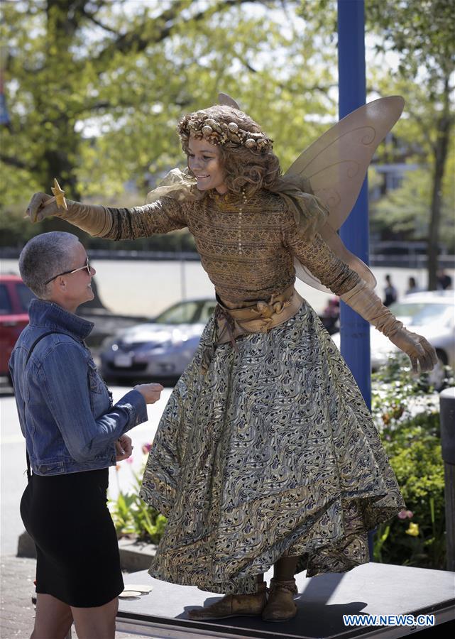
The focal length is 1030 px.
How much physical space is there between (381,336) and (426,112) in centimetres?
1457

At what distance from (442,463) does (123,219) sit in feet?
9.77

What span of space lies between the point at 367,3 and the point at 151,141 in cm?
1231

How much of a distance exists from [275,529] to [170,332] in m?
12.9

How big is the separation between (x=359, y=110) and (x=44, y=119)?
17114 mm

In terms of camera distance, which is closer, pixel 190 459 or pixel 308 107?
pixel 190 459

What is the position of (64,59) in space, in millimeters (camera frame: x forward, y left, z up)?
(20438, 3244, 5170)

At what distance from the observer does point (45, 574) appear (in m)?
3.49

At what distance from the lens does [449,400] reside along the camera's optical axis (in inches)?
200

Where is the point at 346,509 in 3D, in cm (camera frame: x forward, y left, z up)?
(417, -48, -77)

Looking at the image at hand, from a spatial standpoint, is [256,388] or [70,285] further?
[256,388]

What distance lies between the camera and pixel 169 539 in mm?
4203

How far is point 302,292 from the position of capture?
3550cm

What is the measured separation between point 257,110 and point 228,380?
690 inches

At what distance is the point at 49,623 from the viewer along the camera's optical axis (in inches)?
138

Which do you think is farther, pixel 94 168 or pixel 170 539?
pixel 94 168

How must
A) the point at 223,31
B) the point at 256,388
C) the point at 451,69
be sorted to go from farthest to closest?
the point at 223,31
the point at 451,69
the point at 256,388

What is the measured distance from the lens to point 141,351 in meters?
16.5

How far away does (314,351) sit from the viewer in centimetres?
415

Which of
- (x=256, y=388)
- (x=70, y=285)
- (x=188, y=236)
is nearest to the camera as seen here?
(x=70, y=285)

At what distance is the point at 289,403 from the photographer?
4.04m

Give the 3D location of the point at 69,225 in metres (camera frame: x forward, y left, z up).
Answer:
(19.91, 3.06, 1.82)

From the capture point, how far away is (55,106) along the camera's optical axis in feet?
67.6
